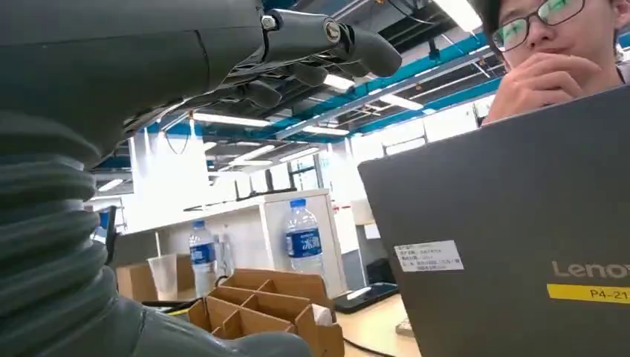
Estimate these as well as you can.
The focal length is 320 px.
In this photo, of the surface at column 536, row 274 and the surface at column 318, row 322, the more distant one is the surface at column 318, row 322.
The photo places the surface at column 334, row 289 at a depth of 0.710 m.
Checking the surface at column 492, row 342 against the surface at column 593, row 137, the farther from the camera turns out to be the surface at column 492, row 342.
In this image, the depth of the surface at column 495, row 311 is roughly 0.272 m.
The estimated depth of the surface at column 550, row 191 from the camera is 0.222 m.
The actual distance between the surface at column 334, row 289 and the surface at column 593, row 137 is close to 0.595 m.
